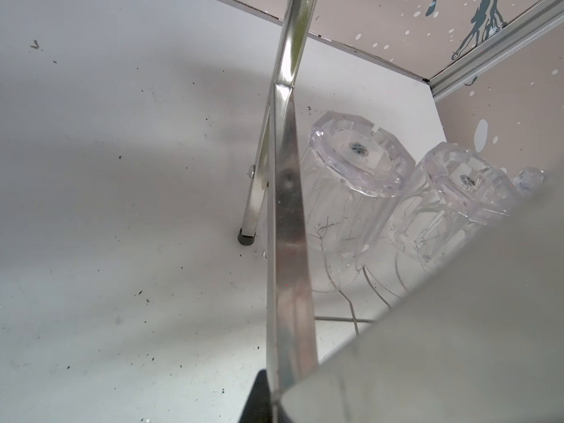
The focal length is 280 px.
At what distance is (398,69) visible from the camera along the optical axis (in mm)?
597

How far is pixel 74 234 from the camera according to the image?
20.7 centimetres

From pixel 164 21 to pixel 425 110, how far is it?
518mm

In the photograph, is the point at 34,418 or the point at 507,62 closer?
the point at 34,418

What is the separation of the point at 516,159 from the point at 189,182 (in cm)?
65.0

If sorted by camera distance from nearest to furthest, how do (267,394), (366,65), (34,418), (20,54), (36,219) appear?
(267,394)
(34,418)
(36,219)
(20,54)
(366,65)

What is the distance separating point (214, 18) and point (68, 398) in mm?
365

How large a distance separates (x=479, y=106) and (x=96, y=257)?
29.61 inches

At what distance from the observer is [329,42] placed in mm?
491

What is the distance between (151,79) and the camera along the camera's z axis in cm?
27.4

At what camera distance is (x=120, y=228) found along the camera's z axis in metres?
0.224

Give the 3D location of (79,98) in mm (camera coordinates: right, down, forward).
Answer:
(-163, -85, 235)

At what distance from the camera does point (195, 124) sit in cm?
28.6

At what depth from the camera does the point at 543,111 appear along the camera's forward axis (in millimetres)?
530

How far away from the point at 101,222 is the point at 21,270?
5.3 centimetres

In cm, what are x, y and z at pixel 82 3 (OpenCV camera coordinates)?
(-17.5, -17.1, 25.8)

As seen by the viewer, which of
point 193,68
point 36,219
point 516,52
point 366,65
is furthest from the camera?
point 516,52

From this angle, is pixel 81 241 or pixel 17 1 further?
pixel 17 1

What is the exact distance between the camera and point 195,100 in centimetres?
29.3

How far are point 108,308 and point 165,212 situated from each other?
80mm

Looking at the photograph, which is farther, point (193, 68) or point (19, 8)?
point (193, 68)

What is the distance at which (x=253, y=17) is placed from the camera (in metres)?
0.378

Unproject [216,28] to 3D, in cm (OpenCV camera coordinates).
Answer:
(-7.6, -19.9, 33.7)
